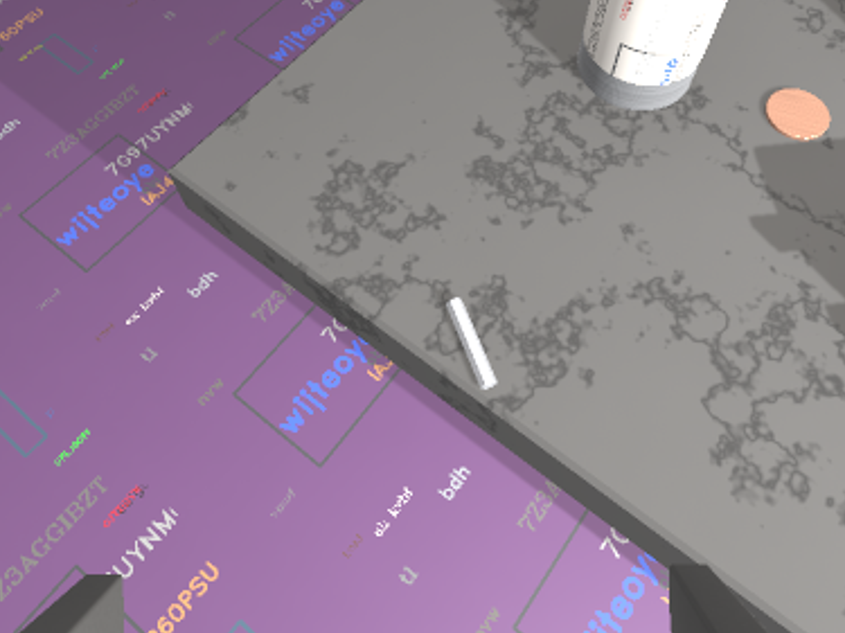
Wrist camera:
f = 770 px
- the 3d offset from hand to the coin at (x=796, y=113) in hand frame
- Should be 14.1 cm to the right, 10.2 cm up and 16.5 cm forward.
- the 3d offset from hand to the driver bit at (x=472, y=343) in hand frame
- Should be 1.6 cm to the right, 2.3 cm up and 11.3 cm forward.
